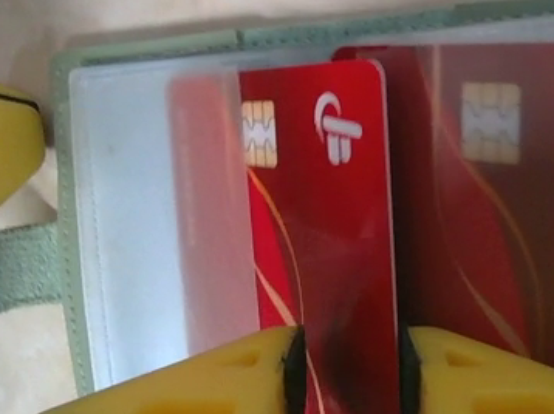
Question: If I put my fingers on the right side of the red card located at 551,159, from the camera's view, are they between the red card located at 551,159 and the green strap located at 0,271?
Answer: No

Question: Seen from the reverse side of a transparent slide of this photo, which side of the red card located at 551,159 is the green strap located at 0,271 on: left or right?
Answer: Right

Question: Would a camera move just long enough to touch the red card located at 551,159 be too short to touch the green strap located at 0,271?
Answer: Yes

Question: If the photo is revealed on screen with a downward wipe, which of the green strap located at 0,271 or the red card located at 551,159 shows up first?
Answer: The red card

Question: For which would a laser rangefinder at the camera measure a shorter light flight time: the green strap located at 0,271 or the red card located at 551,159?
Answer: The red card

